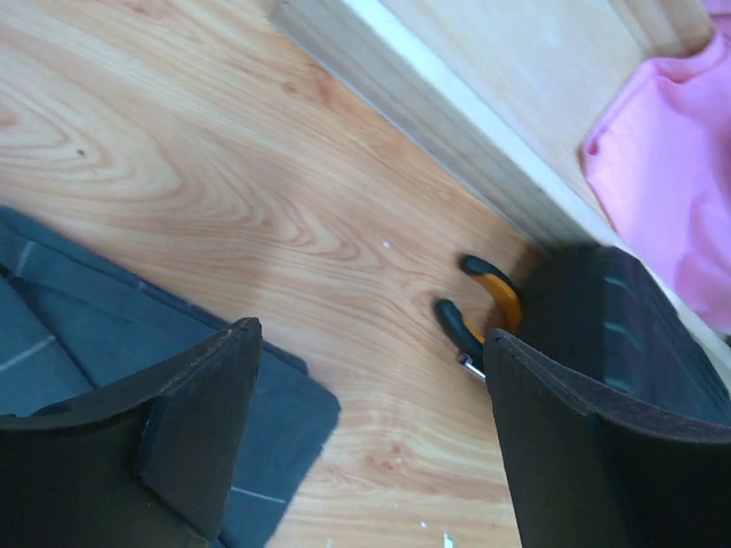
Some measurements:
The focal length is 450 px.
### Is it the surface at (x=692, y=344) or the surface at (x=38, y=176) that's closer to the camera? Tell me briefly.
The surface at (x=38, y=176) is closer to the camera.

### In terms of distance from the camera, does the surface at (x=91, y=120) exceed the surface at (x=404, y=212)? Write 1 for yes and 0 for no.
0

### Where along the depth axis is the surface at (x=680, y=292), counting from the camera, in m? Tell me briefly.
Around 0.402 m.

